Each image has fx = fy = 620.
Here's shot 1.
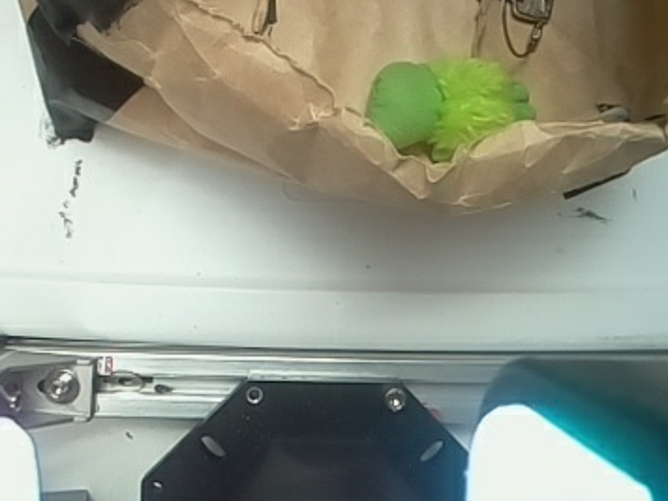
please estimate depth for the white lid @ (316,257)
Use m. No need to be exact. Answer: 0.28
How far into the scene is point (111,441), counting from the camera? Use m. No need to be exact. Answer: 0.28
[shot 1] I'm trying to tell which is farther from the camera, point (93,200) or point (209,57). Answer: point (93,200)
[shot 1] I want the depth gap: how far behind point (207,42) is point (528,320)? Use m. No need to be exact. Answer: 0.14
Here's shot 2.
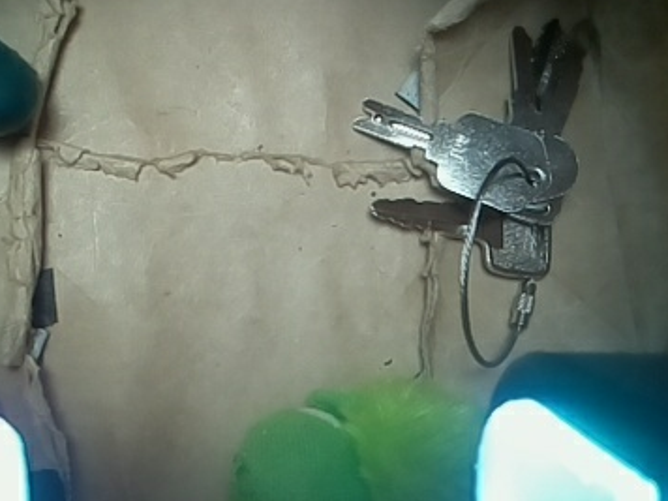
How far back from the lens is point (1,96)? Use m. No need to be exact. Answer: 0.13
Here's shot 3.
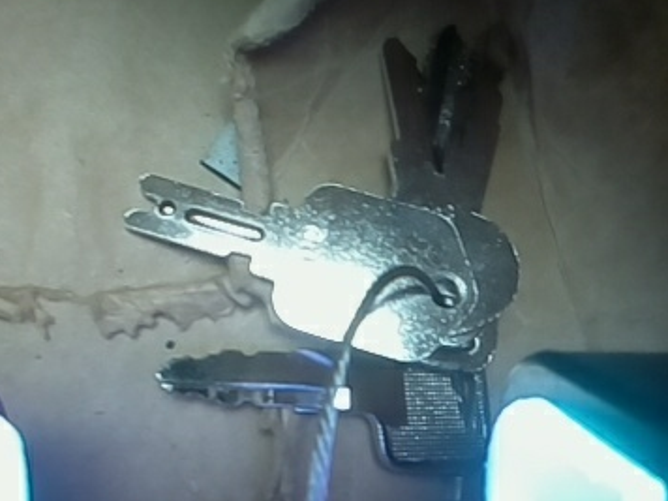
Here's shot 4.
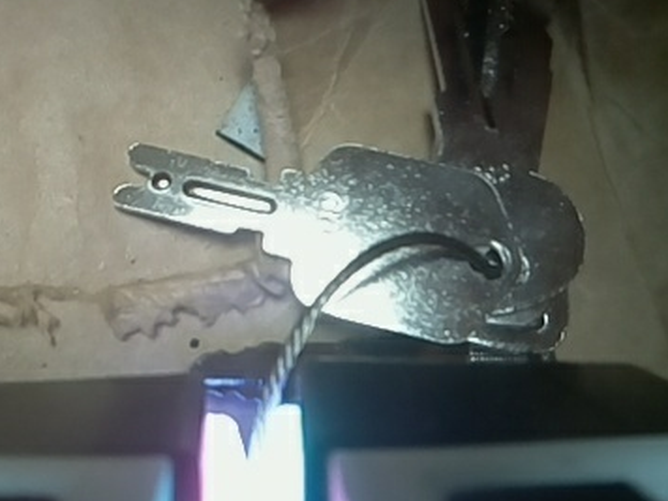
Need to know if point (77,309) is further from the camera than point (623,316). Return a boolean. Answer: false
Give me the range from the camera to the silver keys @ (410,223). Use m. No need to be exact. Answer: 0.08
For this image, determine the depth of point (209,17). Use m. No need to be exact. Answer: 0.09
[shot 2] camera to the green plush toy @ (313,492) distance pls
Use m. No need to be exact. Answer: 0.13
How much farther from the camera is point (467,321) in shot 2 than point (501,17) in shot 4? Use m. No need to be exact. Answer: 0.08
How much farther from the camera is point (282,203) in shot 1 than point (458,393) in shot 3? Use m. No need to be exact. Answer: 0.18
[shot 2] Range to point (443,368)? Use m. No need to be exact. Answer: 0.17
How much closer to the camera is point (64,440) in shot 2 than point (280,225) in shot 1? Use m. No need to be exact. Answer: 0.14
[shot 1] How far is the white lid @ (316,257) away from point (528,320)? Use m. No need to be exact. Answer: 0.10
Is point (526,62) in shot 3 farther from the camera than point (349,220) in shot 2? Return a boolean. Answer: false
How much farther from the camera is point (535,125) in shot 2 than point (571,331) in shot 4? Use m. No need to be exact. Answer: 0.08
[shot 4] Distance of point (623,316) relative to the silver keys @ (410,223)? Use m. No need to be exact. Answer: 0.04
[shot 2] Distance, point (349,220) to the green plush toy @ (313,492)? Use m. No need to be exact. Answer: 0.07
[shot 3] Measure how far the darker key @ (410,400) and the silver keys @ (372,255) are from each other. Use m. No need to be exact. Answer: 0.02
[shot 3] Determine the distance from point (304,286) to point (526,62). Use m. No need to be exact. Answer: 0.06
